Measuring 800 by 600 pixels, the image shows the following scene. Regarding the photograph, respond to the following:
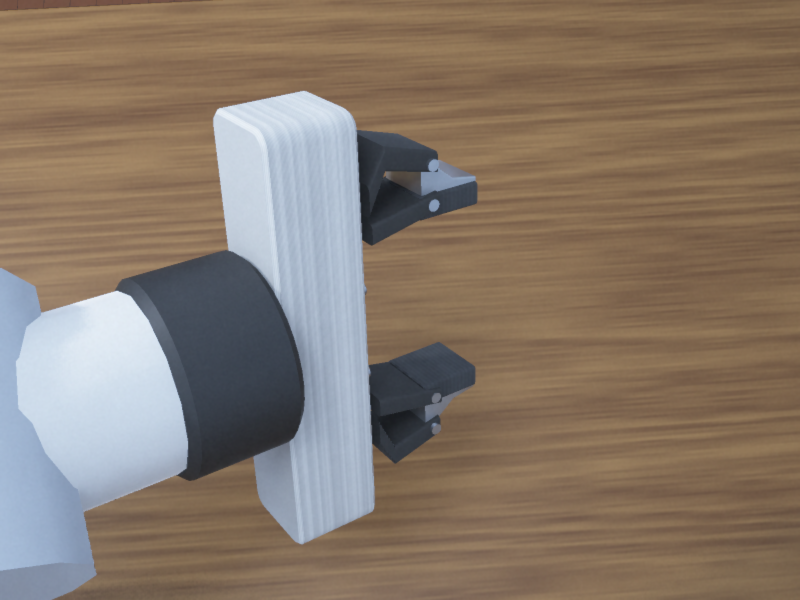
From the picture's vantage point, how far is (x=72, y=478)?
0.286 m

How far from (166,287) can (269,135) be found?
0.192 ft

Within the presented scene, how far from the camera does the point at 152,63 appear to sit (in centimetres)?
61.7

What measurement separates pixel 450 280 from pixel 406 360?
0.576 ft

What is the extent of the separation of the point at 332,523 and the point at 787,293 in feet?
1.094

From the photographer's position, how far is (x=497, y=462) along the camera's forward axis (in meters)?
0.533

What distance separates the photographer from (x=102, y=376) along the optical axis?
11.36 inches

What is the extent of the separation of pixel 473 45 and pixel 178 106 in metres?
0.190

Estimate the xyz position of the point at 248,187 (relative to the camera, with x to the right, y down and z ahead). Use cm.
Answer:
(-4.8, -3.6, 31.3)

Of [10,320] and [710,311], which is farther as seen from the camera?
[710,311]

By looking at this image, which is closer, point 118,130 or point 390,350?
point 390,350

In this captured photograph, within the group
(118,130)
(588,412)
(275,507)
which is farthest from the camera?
(118,130)

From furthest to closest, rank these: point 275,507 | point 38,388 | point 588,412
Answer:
point 588,412 → point 275,507 → point 38,388

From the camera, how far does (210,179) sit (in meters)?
0.589

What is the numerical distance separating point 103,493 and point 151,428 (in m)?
0.026

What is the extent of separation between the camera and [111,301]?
1.013 feet

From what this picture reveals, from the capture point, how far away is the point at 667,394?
0.549 meters

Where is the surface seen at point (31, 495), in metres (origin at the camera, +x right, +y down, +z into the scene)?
(-0.100, 0.053, 0.267)

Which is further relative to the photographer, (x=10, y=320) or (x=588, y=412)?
(x=588, y=412)

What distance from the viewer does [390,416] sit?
1.315 ft

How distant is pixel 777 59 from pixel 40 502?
54.1 cm

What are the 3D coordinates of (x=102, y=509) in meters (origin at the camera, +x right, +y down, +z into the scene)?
(-0.157, 0.111, 0.518)

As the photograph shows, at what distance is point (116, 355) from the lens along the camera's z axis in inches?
11.54
